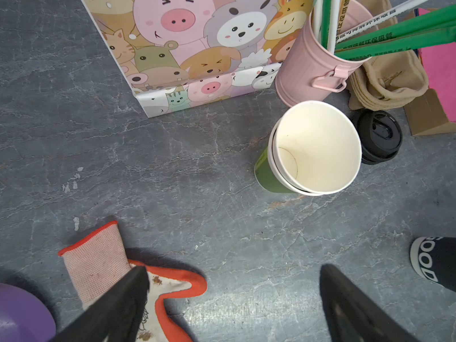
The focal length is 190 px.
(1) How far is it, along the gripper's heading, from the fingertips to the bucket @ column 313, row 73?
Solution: ~0.220 m
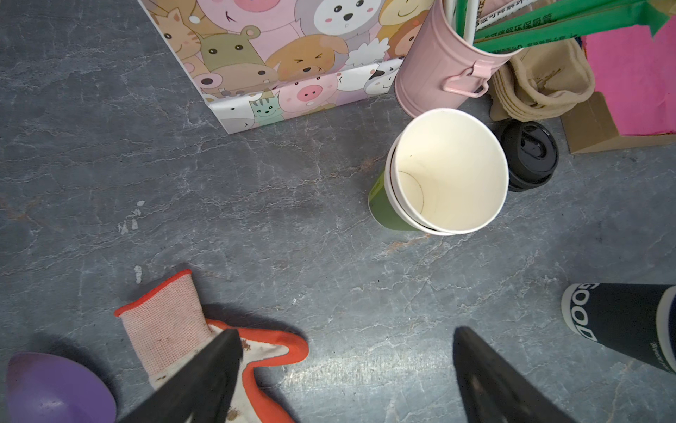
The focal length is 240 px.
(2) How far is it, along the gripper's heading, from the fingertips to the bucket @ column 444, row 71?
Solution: ~0.208 m
